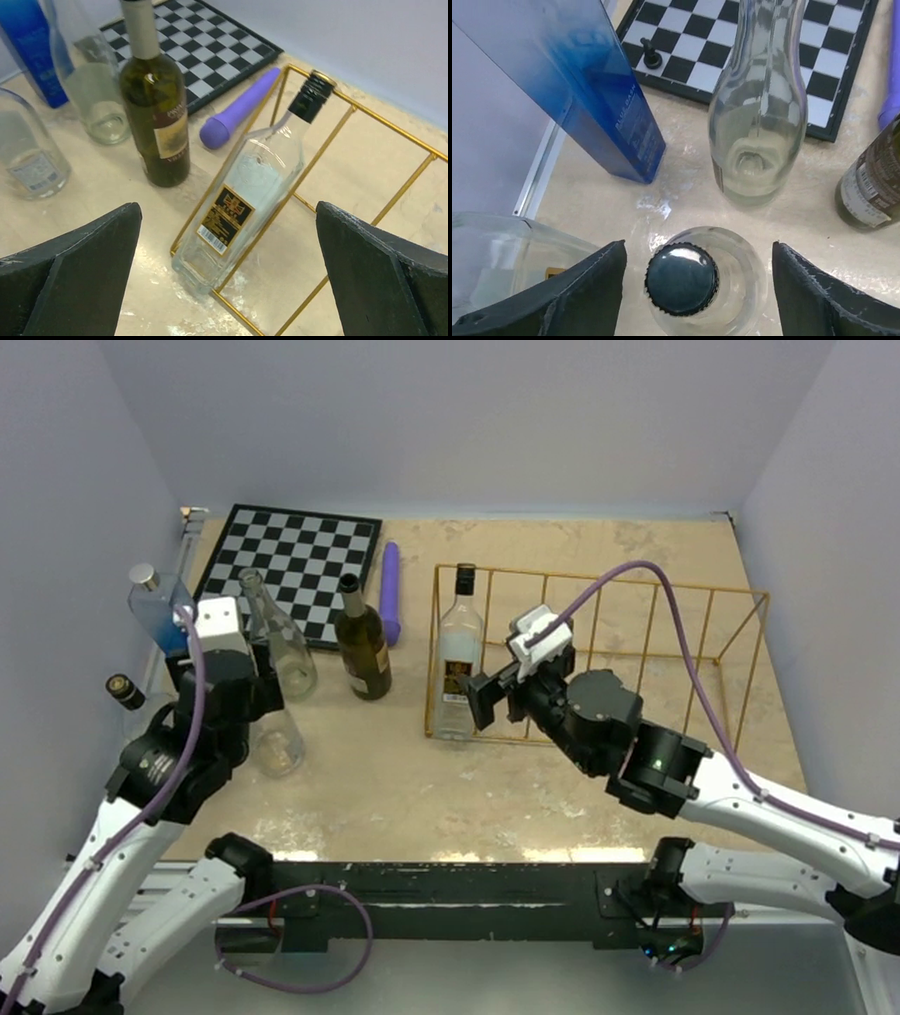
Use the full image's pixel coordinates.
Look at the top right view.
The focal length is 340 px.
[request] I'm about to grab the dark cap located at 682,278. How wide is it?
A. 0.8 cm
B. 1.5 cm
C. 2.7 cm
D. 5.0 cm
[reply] C
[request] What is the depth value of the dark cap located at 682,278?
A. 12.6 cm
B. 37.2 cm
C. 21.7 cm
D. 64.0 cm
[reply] A
